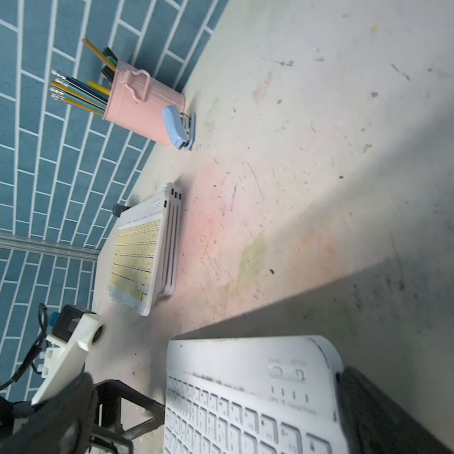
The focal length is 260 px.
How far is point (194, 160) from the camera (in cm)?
36.4
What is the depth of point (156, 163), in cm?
53.0
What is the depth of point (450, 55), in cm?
12.7
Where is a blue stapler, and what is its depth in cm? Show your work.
Pixel: (180, 123)
Edges: (177, 147), (179, 111)
Size in the image = √((179 − 177)² + (147 − 111)²) = 36 px
True size ≈ 5.0 cm
Distance from the camera = focal length × true size ÷ size in the image = 260 × 5.0 ÷ 36 = 36.1 cm
